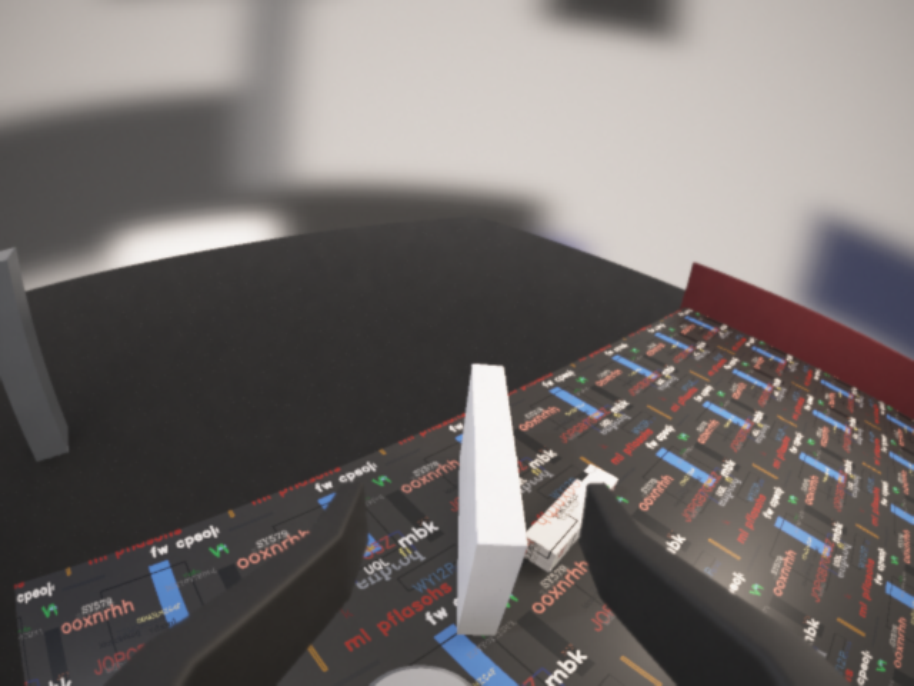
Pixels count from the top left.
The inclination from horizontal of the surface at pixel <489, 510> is 0 deg.
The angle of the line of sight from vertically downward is 63 deg.
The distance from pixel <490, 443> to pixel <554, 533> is 11.9 centimeters.
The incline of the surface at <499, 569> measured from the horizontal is 90 deg.
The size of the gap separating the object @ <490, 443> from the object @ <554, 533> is 2.4 centimeters.
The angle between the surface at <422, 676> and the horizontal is 1 deg.
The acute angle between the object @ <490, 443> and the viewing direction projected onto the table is 2 deg.
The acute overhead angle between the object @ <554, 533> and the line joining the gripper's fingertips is 50 deg.
